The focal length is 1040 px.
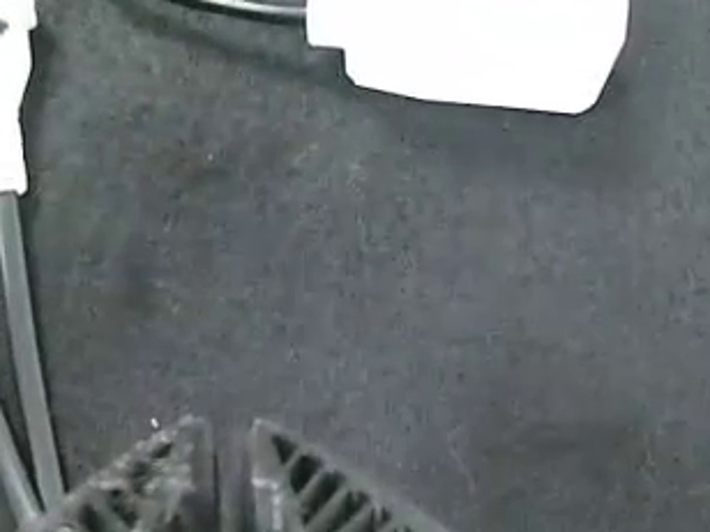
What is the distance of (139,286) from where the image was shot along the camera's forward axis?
0.190m

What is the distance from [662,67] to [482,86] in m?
0.038

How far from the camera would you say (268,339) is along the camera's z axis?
18.9 cm

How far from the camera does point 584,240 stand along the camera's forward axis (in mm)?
197

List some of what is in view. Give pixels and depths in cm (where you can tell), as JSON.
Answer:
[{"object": "white socket block", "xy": [480, 17], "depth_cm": 18.4}, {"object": "cables", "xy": [38, 418]}]

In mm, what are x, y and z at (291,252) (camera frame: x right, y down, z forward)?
(-12, -3, 193)

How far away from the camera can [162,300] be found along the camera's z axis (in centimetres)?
19.0

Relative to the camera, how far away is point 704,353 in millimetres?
193

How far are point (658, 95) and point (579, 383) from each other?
5.9 centimetres

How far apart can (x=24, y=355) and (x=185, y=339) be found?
29mm

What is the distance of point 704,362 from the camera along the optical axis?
7.59 inches

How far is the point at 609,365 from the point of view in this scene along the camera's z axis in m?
0.192

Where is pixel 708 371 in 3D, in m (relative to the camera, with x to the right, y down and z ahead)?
(0.064, 0.019, 0.192)

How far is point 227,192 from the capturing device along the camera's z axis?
7.70 inches

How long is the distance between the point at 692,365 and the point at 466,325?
4.1 cm
